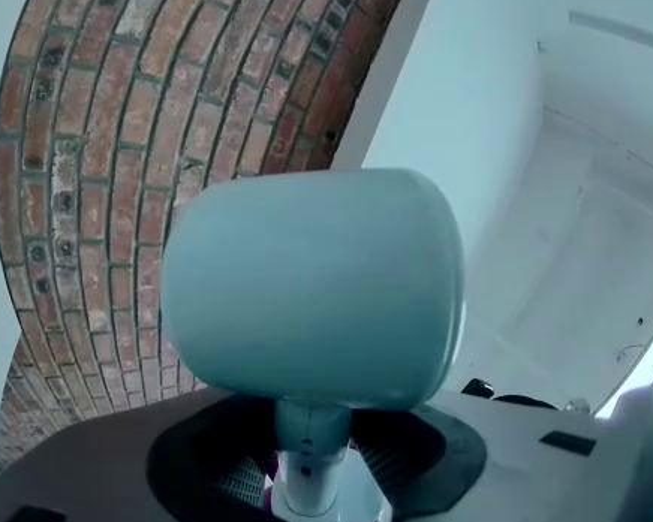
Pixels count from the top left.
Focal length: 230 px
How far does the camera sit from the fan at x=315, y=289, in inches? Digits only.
2.0
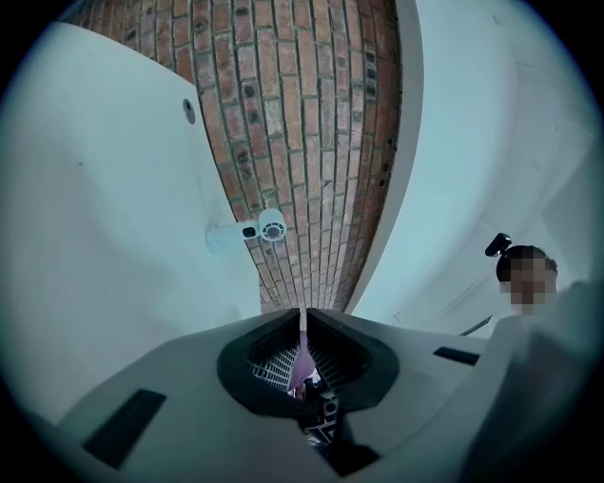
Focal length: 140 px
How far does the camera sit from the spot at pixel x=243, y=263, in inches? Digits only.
20.6
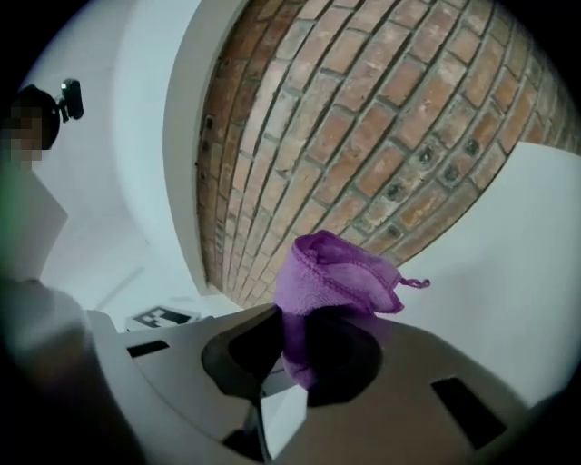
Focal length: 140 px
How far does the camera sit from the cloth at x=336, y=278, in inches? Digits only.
3.2
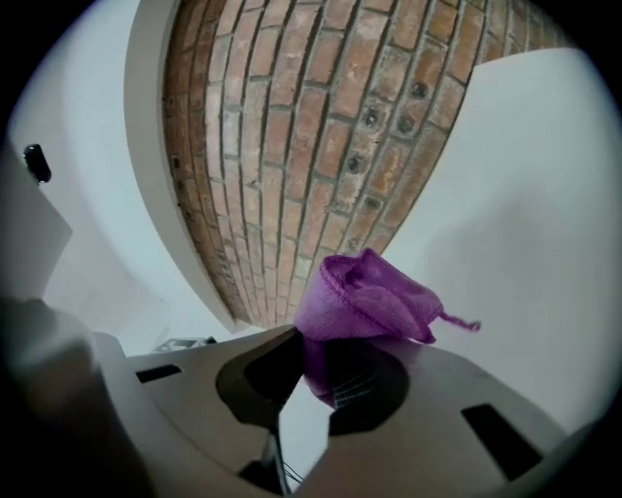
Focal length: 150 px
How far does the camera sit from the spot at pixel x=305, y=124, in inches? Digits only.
9.2
